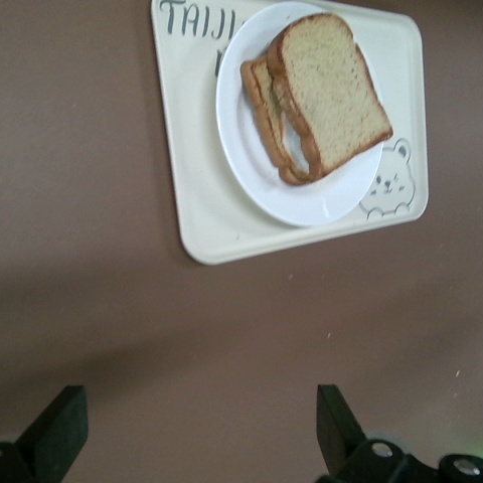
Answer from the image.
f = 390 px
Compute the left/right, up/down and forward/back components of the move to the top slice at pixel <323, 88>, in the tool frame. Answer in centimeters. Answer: right by 10.3 cm, up by 19.7 cm, forward by 23.3 cm
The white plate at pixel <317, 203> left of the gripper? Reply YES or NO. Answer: NO
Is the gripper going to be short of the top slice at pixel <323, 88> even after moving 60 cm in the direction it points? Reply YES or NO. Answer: NO
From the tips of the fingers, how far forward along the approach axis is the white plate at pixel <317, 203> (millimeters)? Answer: approx. 291 mm
